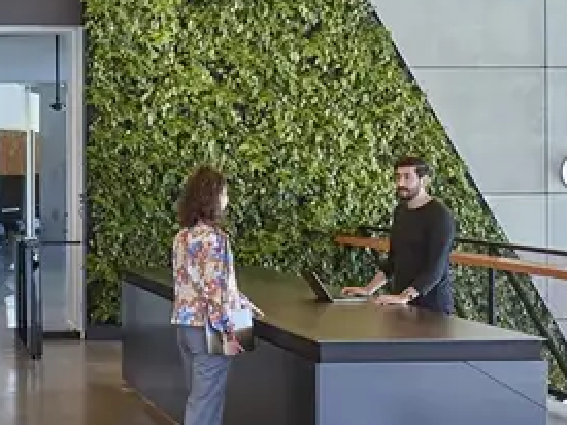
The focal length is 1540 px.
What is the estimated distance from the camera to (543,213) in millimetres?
12375

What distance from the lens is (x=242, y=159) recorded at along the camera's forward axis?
11.6 meters

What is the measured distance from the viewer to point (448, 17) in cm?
1214

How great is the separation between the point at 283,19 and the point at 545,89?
2072 mm

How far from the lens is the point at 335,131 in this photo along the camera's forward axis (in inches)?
466

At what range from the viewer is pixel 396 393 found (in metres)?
5.94

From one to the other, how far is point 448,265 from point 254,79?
14.3ft

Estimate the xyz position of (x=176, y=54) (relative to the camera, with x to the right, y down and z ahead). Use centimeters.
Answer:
(-79, -117, 1151)

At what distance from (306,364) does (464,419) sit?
0.60 meters

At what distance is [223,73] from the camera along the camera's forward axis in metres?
11.7

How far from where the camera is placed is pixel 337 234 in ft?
38.8

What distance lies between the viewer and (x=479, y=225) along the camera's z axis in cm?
1225

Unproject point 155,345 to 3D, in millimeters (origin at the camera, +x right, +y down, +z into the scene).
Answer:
(-696, 727, 8506)

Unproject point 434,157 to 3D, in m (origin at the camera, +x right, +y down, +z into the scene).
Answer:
(1.08, -0.42, 12.11)

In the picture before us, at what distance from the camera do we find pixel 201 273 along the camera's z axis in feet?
20.2

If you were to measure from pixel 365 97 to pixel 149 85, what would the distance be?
163 centimetres
